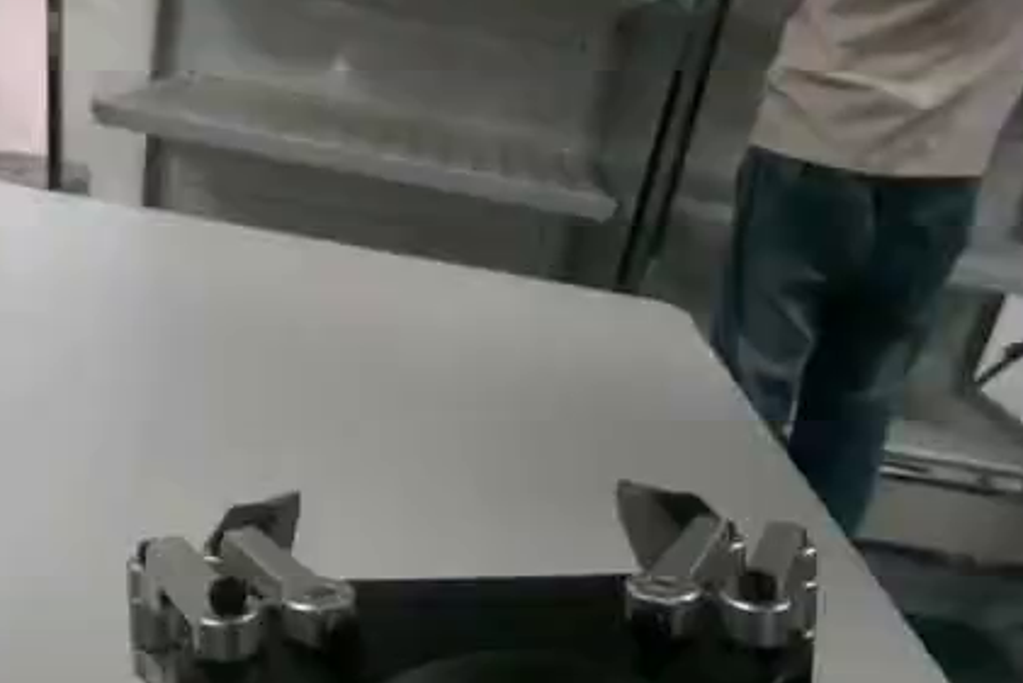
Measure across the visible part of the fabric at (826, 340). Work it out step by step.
True size ~ 30.0 cm
Edges: (715, 321), (914, 355)
Apparent size = sqrt((914 - 715)**2 + (355 - 321)**2) = 202 px
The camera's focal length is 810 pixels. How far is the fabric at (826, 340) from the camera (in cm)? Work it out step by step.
Distance from the camera = focal length * true size / apparent size = 810 * 30.0 / 202 = 120.3 cm
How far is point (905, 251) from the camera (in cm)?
113.7
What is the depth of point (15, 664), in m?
0.260
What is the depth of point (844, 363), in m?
1.239
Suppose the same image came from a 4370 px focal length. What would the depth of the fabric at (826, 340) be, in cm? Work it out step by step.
Distance from the camera = focal length * true size / apparent size = 4370 * 30.0 / 202 = 649.0 cm
